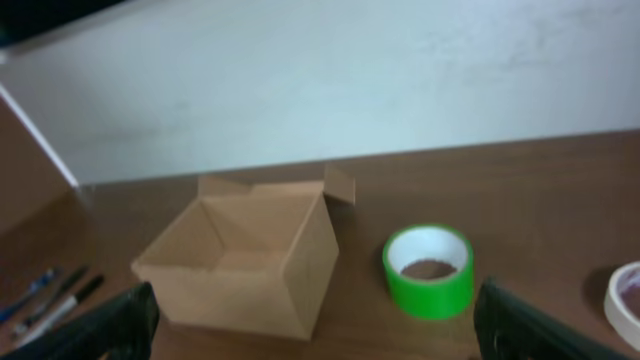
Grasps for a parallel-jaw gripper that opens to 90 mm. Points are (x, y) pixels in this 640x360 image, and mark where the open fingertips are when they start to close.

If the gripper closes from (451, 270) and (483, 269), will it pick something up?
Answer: Yes

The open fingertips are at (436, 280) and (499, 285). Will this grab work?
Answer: Yes

